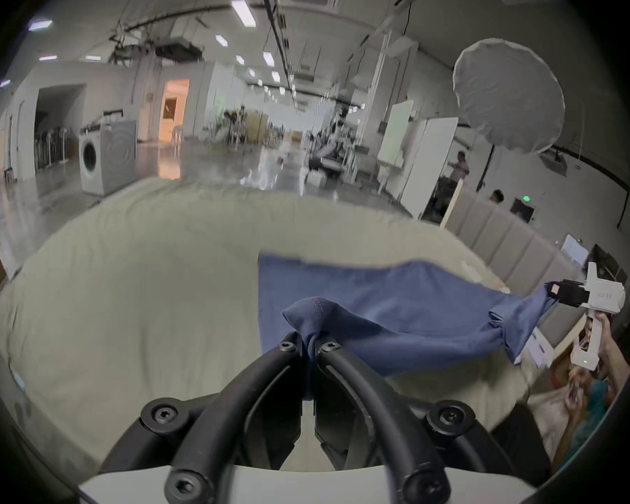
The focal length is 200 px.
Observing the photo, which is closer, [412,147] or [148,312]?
[148,312]

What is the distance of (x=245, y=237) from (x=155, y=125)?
8165 mm

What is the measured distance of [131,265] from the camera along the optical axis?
1.032ft

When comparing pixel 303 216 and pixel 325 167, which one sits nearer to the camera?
pixel 303 216

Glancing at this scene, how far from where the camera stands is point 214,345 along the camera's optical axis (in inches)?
10.39

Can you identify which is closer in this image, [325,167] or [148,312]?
[148,312]

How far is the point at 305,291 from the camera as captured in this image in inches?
16.69

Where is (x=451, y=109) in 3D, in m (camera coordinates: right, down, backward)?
(5.069, -5.133, -4.926)

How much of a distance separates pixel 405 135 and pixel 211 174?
11.852ft

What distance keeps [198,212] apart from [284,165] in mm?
3797

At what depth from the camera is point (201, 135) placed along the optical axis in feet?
17.56

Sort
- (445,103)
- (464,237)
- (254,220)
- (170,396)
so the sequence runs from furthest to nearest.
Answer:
(445,103)
(464,237)
(254,220)
(170,396)

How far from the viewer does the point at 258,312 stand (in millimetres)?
344

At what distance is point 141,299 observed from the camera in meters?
0.27

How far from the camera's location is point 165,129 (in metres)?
4.85

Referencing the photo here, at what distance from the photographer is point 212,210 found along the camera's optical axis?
23.71 inches

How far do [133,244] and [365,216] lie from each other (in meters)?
0.95

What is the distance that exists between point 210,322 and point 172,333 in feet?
0.22

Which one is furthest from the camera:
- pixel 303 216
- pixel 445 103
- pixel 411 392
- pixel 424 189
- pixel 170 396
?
pixel 445 103

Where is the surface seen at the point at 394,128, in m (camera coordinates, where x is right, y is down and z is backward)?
(1.795, -2.741, -3.694)

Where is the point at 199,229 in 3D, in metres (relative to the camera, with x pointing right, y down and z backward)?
(-0.320, -0.060, -0.496)

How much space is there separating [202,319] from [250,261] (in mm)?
192

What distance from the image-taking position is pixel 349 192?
3.39 m
